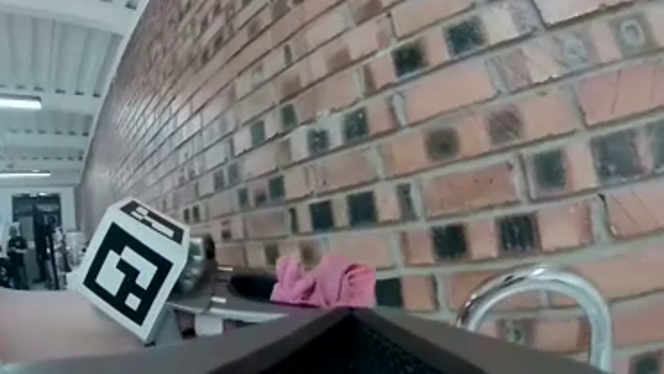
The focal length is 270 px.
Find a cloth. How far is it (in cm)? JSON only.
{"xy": [323, 281], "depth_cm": 20.5}
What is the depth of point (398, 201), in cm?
35.1
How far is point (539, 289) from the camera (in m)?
0.185
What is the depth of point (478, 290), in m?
0.216
